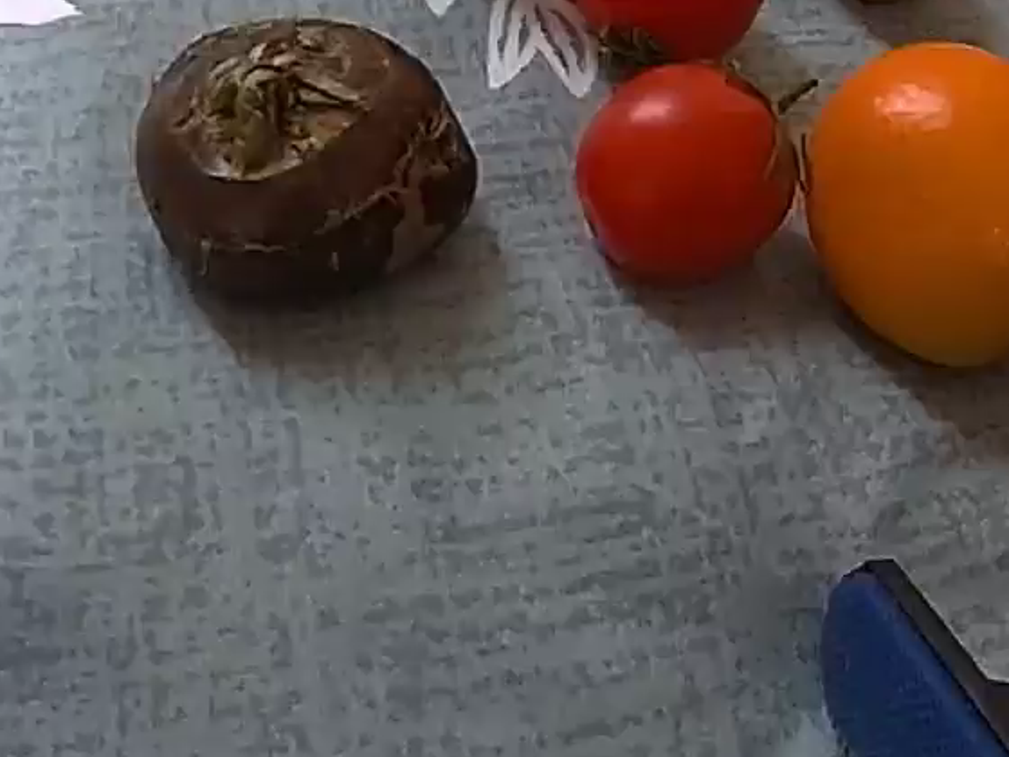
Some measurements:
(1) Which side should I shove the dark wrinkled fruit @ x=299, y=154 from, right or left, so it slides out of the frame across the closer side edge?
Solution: right
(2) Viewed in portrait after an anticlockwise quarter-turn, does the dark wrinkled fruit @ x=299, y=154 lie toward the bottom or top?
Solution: bottom
